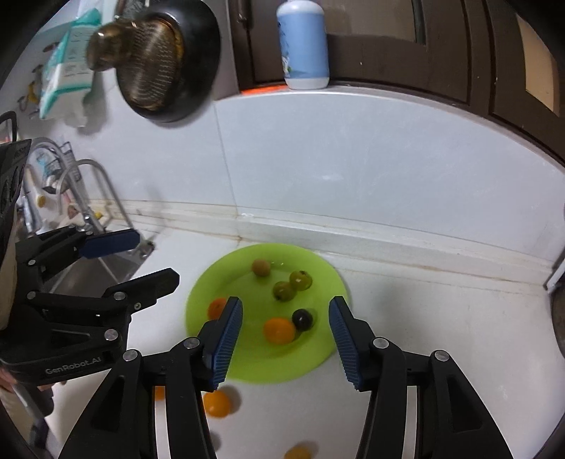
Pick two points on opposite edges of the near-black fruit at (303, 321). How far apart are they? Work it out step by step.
Physical span ≈ 2.7 cm
Edges: (297, 309), (308, 330)
Span in pixels = sqrt((308 - 297)^2 + (330 - 309)^2) = 24 px
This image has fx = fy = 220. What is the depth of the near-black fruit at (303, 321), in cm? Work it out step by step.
Depth = focal length * physical span / span in pixels = 220 * 2.7 / 24 = 24.8 cm
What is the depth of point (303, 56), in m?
0.19
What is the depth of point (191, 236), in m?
0.42
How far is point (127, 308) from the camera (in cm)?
8.8
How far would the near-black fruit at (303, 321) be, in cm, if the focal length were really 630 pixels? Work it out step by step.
Depth = focal length * physical span / span in pixels = 630 * 2.7 / 24 = 70.9 cm
